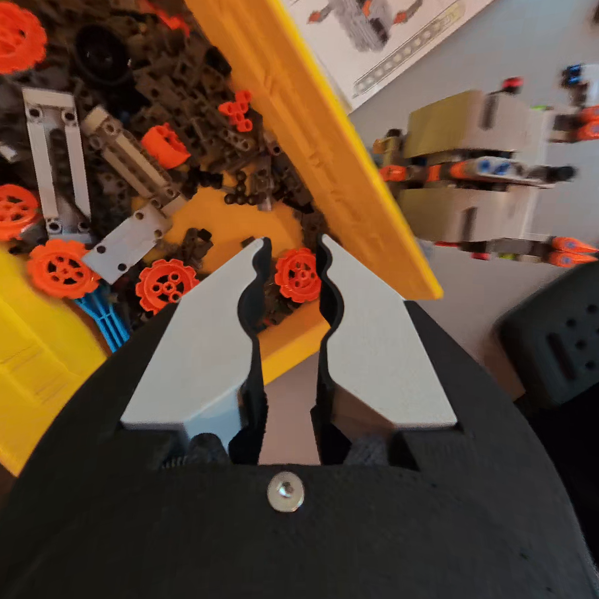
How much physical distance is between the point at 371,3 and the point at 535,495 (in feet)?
0.911

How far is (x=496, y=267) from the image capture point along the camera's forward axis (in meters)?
0.275

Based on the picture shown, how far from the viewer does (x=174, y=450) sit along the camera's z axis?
6.5 centimetres

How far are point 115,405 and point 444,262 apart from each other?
26.0cm

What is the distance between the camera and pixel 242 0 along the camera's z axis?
0.430 feet

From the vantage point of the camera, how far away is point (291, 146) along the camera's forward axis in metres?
0.197

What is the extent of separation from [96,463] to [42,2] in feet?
0.831

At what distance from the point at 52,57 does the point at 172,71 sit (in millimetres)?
66

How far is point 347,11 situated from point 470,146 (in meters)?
0.156

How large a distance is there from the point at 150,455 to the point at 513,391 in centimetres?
34.4

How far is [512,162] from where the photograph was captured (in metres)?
0.128

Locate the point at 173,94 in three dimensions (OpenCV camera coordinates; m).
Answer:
(-0.078, -0.128, 0.185)

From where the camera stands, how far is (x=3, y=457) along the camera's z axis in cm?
15.2

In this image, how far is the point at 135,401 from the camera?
0.070 meters

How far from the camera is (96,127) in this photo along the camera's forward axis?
180 millimetres

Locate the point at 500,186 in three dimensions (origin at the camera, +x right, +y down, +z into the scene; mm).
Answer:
(91, -52, 142)

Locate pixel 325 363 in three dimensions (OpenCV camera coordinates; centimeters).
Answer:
(0.6, 1.4, 7.8)

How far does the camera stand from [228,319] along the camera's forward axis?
90mm
